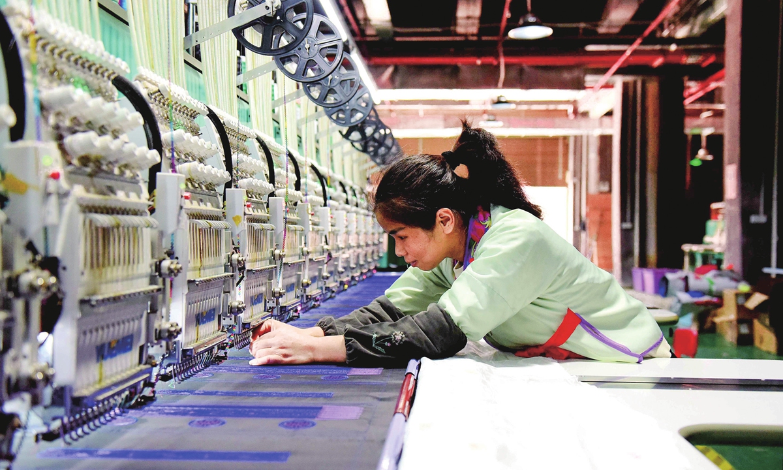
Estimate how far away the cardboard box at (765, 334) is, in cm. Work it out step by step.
Edge pixels: (753, 319), (775, 353)
Physical span ≈ 37.8 cm
Span in pixels = √((775 − 753)² + (353 − 319)²) = 40 px
Focal length ≈ 590 px
Distance from the camera = focal length × physical span / span in pixels = 590 × 37.8 / 40 = 557.5 cm
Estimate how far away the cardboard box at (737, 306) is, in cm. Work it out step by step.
Edge pixels: (718, 313), (758, 313)
Physical span ≈ 38.0 cm
Span in pixels = 758 − 718 = 40 px
Distance from the camera = focal length × physical span / span in pixels = 590 × 38.0 / 40 = 560.5 cm
